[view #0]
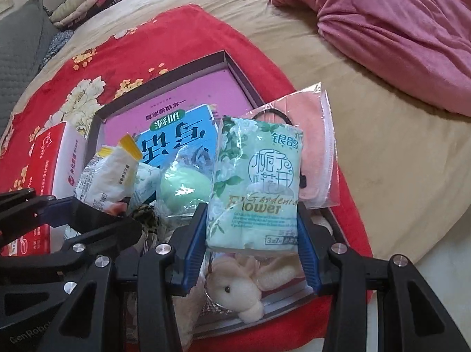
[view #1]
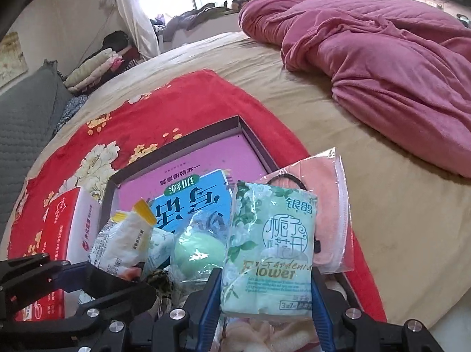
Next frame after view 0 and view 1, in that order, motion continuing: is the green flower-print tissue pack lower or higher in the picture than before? Lower
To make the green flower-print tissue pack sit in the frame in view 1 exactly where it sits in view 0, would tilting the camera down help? Yes
